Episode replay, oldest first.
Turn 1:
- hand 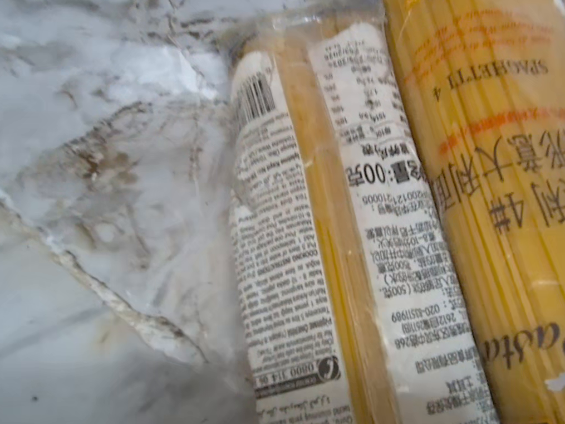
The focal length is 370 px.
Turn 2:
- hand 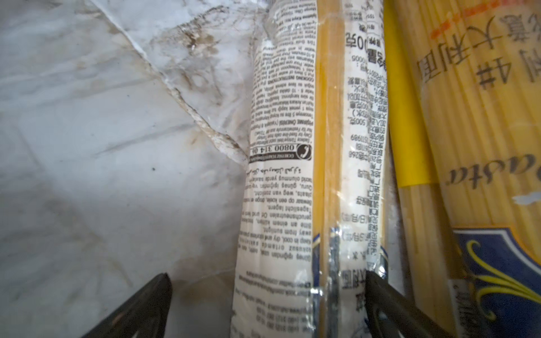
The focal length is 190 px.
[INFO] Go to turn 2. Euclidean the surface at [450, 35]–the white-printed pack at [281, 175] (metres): 0.103
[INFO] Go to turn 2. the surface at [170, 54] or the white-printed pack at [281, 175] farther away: surface at [170, 54]
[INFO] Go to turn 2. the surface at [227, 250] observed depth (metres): 0.106
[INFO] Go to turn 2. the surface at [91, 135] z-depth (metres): 0.111
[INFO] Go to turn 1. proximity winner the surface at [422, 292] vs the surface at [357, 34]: surface at [422, 292]
